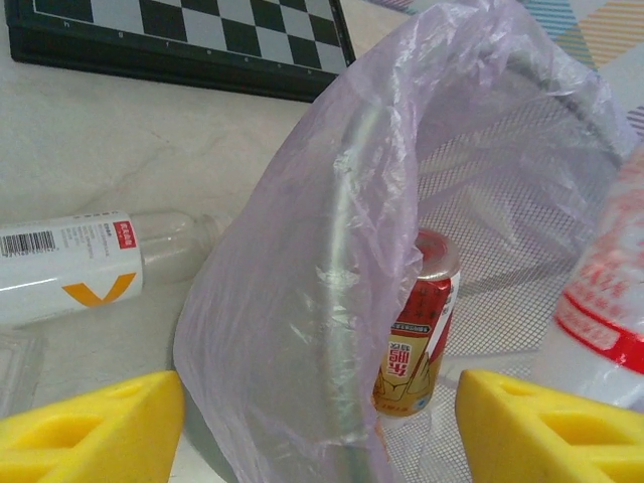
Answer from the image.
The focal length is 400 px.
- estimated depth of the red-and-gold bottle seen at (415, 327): 25.7 cm
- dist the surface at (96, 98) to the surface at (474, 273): 35.4 cm
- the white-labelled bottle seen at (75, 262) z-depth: 25.8 cm
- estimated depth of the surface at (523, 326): 26.3 cm
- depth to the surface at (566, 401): 7.2 cm
